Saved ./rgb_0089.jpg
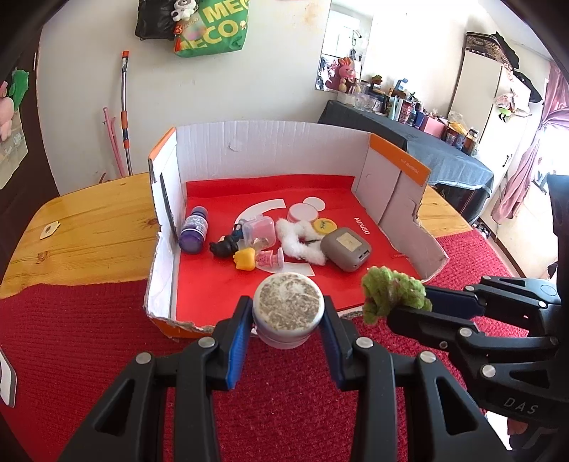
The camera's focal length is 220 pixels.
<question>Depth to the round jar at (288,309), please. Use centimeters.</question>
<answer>9.7</answer>
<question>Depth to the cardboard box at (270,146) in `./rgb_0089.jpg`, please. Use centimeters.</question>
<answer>26.4</answer>
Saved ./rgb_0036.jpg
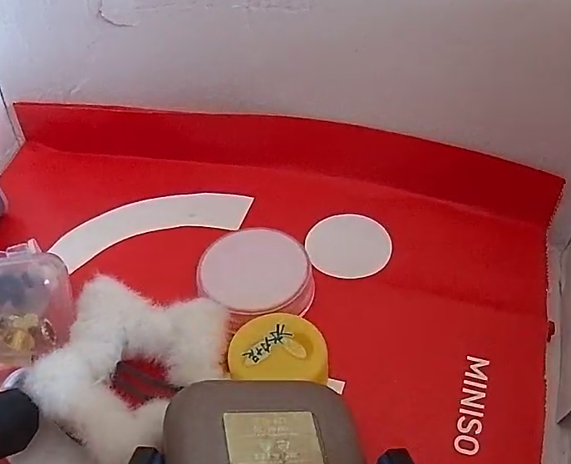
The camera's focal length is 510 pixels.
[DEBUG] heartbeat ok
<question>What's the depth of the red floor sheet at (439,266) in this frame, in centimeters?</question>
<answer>18.0</answer>
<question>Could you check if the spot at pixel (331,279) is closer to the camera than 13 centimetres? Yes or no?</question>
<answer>No</answer>
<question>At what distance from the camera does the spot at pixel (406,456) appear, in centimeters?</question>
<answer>10.2</answer>
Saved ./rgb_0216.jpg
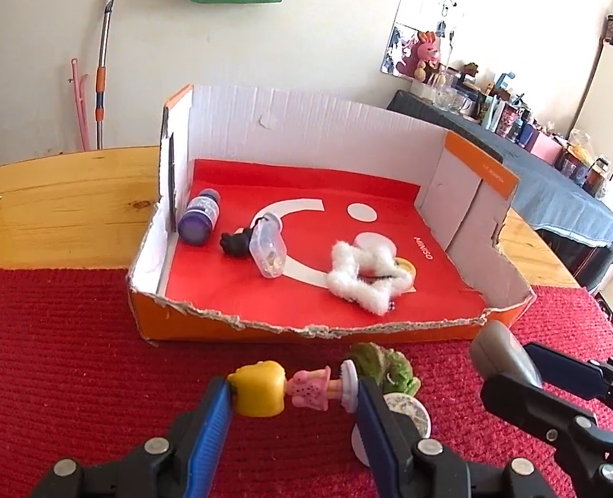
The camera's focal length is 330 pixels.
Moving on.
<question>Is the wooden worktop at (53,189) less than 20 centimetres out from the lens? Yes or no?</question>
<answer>No</answer>
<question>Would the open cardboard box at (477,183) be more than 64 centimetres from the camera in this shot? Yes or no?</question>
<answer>No</answer>
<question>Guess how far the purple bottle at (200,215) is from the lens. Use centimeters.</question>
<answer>23.7</answer>
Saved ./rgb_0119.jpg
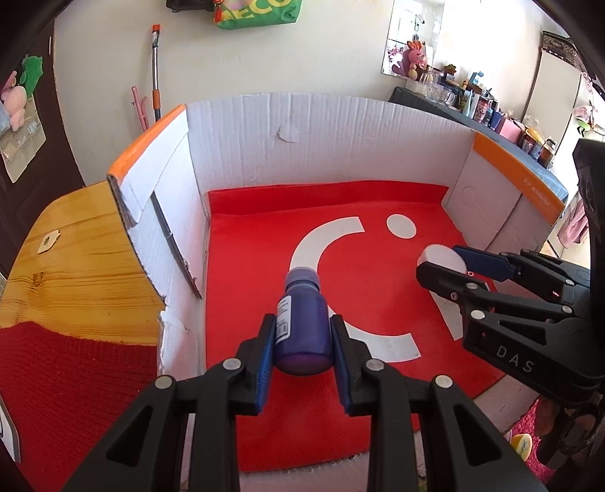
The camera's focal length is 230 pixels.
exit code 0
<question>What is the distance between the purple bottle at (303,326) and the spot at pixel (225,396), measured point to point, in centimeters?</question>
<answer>4.8</answer>
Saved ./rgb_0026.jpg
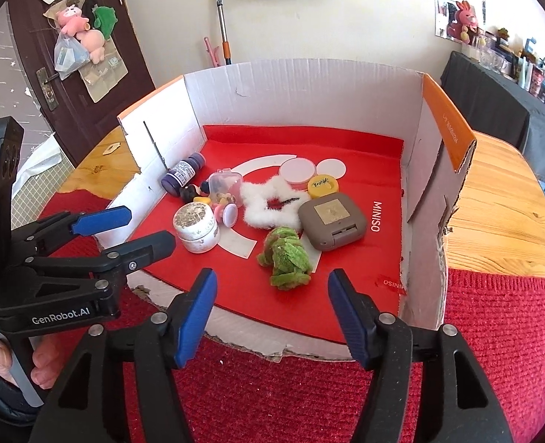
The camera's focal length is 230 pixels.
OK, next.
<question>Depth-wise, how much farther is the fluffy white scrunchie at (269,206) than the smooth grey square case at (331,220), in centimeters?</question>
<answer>3.6</answer>
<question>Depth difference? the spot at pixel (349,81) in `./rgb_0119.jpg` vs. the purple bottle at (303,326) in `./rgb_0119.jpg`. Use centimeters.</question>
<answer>74.8</answer>
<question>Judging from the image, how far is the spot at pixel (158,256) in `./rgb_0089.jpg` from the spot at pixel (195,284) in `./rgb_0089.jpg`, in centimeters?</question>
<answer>4.7</answer>
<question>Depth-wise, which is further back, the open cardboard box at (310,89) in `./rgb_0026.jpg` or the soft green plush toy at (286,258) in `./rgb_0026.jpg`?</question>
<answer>open cardboard box</answer>
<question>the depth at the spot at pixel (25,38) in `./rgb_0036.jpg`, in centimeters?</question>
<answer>20.5</answer>
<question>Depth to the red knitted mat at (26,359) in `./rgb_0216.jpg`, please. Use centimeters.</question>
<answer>13.7</answer>
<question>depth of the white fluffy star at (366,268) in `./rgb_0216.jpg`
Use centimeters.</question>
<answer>24.3</answer>
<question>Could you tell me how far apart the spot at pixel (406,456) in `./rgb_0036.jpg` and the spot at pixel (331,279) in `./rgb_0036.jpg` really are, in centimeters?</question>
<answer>8.3</answer>
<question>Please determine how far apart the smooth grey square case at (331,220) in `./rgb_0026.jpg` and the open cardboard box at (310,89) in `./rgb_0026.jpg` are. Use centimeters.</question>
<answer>13.9</answer>
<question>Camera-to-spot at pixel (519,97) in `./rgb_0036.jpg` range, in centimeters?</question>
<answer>16.4</answer>
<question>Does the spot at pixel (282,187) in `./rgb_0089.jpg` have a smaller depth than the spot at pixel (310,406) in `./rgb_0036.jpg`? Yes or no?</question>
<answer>No</answer>
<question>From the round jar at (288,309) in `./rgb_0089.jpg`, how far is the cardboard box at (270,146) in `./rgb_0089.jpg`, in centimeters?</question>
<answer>23.2</answer>
